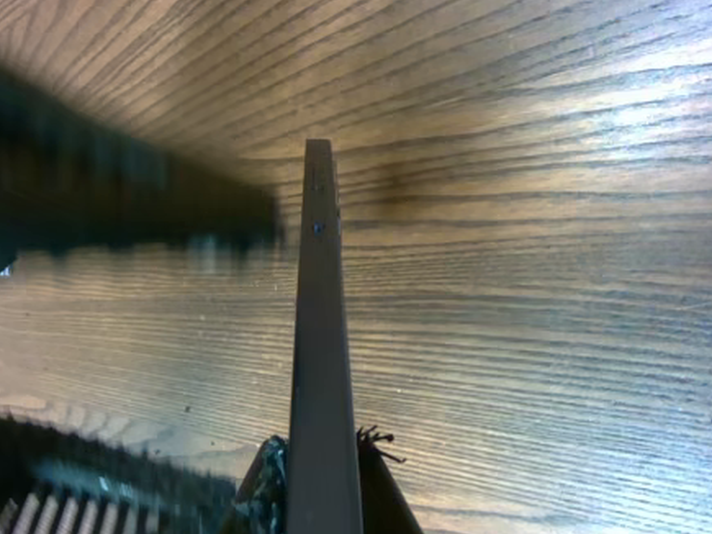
Roughly how far is the spot at pixel (306, 40) from the spot at pixel (159, 72) in the actual scene? Reply in plain English. A straight line from the spot at pixel (306, 40) to the spot at pixel (159, 72) would be 10.1 centimetres long.
In this picture, how far from the camera is the spot at pixel (393, 7)? Reply in plain English. The spot at pixel (393, 7) is at a depth of 20.0 centimetres.
Which of the spot at pixel (308, 390) and the spot at pixel (537, 280) is at the front, depth-wise? Reply in plain English. Comparing the spot at pixel (308, 390) and the spot at pixel (537, 280), the smaller distance from the camera belongs to the spot at pixel (308, 390).
what is distance of the spot at pixel (185, 318) to the camera
Reply in plain English. The distance between the lens and the spot at pixel (185, 318) is 31.6 centimetres.
From the spot at pixel (185, 318), how far is the spot at pixel (308, 390)? Reply in plain English. Going straight from the spot at pixel (185, 318) to the spot at pixel (308, 390) covers 25.9 centimetres.
the spot at pixel (159, 72) or the spot at pixel (306, 40) nearer to camera
Reply in plain English. When the spot at pixel (159, 72) and the spot at pixel (306, 40) are compared by distance to the camera, the closer is the spot at pixel (306, 40).
Tell me the distance from the viewpoint to the spot at pixel (374, 488). Reply in plain English. The spot at pixel (374, 488) has a depth from the camera of 7.2 centimetres.
Can you estimate how far the spot at pixel (537, 280) is from the spot at pixel (393, 7)? Reply in plain English. Taking depth into account, the spot at pixel (393, 7) and the spot at pixel (537, 280) are 11.5 centimetres apart.
